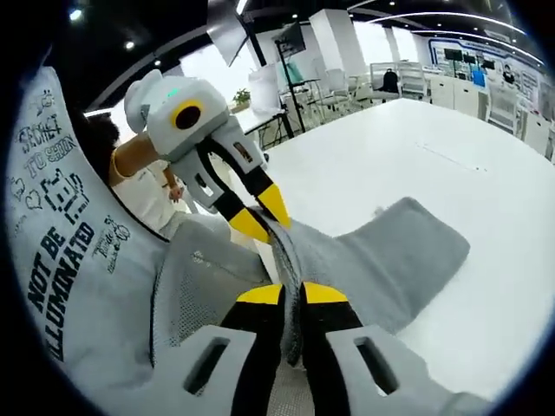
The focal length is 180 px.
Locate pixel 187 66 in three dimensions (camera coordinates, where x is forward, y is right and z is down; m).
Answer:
(3.112, -2.459, -3.359)

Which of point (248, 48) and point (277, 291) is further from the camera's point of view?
point (248, 48)

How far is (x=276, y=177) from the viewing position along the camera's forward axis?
22.54 inches

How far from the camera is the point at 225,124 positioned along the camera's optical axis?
0.548 feet

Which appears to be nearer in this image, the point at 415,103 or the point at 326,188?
the point at 326,188

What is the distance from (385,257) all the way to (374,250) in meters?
0.024

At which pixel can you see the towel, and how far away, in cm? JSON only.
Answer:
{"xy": [390, 256], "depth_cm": 24.7}

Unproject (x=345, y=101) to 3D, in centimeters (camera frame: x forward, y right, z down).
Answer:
(302.8, 112.9, -191.9)

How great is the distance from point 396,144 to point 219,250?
58.8cm

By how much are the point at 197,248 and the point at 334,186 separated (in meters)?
0.339

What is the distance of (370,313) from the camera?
0.622 ft

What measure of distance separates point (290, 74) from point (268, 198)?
6.663 feet

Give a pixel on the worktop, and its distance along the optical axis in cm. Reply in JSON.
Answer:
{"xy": [416, 148], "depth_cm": 45.5}

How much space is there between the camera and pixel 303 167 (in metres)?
0.561

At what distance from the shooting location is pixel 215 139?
0.546ft

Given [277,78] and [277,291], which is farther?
[277,78]

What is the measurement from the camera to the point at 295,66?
1.552 metres

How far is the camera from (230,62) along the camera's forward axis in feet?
2.724

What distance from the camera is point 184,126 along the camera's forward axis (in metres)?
0.125
